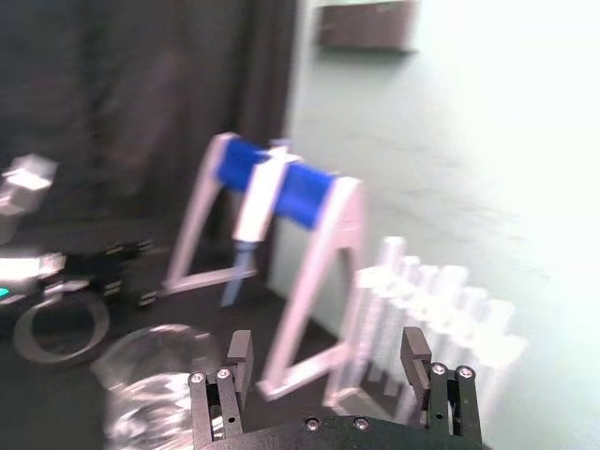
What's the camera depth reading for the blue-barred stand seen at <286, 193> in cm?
47.5 centimetres

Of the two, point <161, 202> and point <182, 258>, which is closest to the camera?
Point <182, 258>

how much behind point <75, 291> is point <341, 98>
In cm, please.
44.9 centimetres

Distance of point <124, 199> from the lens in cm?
87.2 centimetres

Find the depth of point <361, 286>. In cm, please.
39.7 centimetres

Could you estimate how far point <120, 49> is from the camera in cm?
74.8 centimetres

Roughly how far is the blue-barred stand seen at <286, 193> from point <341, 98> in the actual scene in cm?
50.4 centimetres

